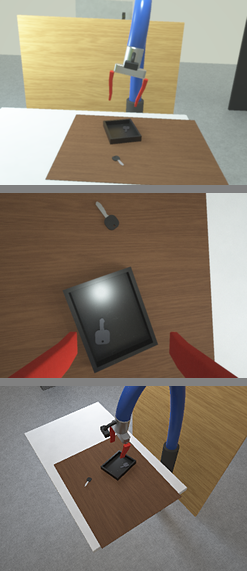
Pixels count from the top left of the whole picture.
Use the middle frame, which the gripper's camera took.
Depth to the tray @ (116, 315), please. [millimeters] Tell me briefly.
The tray @ (116, 315) sits about 280 millimetres away.
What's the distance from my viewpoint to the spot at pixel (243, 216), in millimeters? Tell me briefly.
Roughly 331 millimetres.
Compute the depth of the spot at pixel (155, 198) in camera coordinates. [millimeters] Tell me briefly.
Estimated at 294 millimetres.
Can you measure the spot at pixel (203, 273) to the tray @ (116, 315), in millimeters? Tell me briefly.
Roughly 198 millimetres in a straight line.
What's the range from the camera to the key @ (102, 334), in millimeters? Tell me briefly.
The key @ (102, 334) sits about 272 millimetres away.
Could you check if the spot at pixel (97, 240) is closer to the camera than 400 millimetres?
yes
